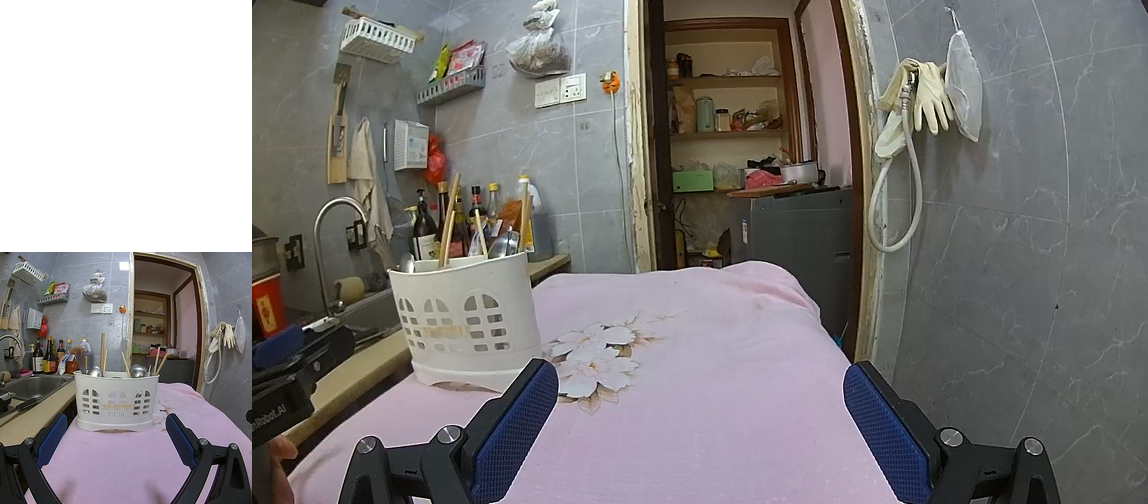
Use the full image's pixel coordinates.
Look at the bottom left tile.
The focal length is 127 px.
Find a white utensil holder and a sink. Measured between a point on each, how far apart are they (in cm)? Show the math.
White utensil holder: at (117, 400), depth: about 25.1 cm
Sink: at (36, 385), depth: about 72.3 cm
Offset in the image plane: about 52.5 cm
Depth offset = 72.3 - 25.1 = 47.2 cm
Straight-line distance = sqrt(offset in the image plane^2 + depth offset^2) = sqrt(52.5^2 + 47.2^2) = 70.6 cm
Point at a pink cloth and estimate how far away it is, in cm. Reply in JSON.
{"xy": [114, 463], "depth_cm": 17.8}
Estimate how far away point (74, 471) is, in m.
0.15
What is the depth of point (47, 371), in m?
0.78
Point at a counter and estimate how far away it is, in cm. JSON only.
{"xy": [17, 425], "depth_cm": 22.2}
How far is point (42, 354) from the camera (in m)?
0.80
